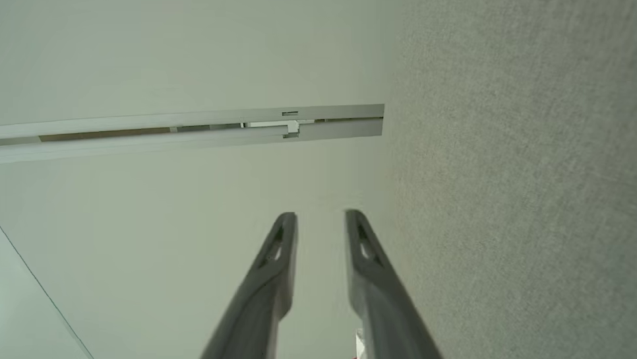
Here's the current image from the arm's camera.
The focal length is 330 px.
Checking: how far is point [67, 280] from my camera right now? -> It's 0.806 m away.
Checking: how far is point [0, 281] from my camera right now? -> It's 0.776 m away.
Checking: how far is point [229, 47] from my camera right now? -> It's 0.648 m away.
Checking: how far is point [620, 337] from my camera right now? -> It's 0.124 m away.
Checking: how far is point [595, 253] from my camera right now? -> It's 0.133 m away.
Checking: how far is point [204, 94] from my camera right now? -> It's 0.683 m away.
